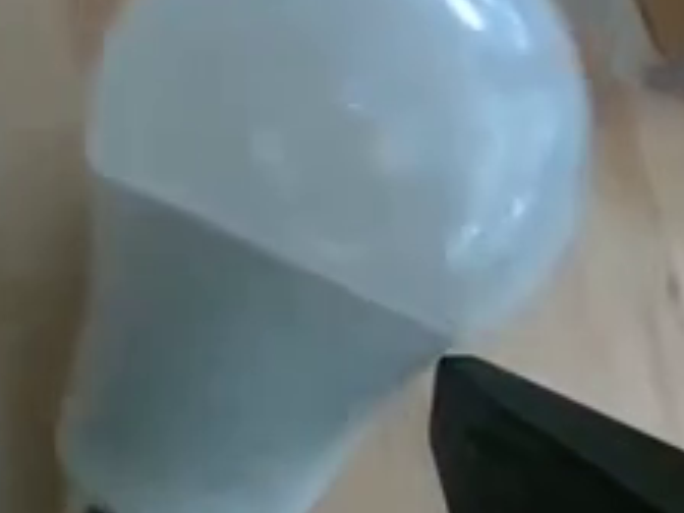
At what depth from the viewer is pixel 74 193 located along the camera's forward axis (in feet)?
0.453

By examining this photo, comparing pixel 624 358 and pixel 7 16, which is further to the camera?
pixel 624 358

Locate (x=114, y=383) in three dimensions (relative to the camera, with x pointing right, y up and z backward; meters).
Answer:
(-0.027, -0.015, -0.117)

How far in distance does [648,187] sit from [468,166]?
7.9cm

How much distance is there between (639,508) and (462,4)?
0.059 meters

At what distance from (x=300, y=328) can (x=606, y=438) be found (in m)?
0.035

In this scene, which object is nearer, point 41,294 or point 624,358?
point 41,294

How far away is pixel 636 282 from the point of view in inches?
7.07

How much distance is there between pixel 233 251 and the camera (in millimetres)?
108

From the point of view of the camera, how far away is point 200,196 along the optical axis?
0.107m

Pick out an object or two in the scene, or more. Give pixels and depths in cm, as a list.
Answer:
- lightbulb (322, 193): 10.8 cm

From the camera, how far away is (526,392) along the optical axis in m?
0.102

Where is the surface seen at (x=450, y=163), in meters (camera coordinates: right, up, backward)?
(0.011, 0.010, -0.113)

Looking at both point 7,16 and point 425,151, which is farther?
point 7,16

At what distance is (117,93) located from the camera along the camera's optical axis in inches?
4.39

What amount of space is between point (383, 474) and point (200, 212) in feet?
0.210

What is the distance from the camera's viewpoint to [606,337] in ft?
0.576

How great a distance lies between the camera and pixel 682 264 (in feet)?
0.605
